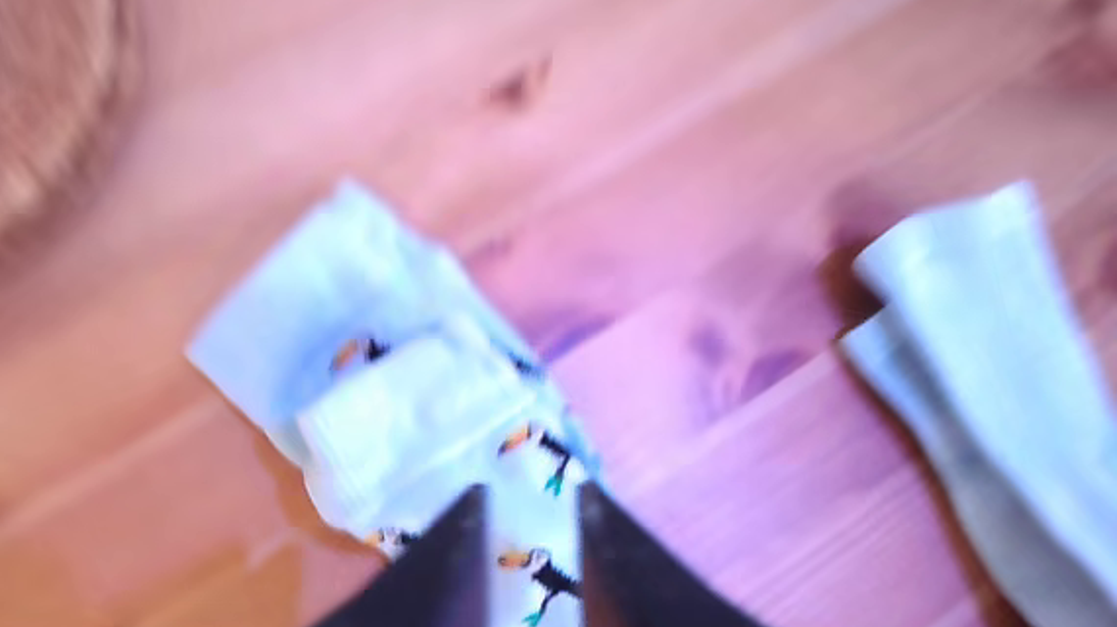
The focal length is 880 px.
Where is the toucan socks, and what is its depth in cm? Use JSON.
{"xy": [432, 465], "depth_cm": 27.7}
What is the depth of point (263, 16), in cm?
31.0
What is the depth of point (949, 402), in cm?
29.2
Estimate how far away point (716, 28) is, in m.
0.331
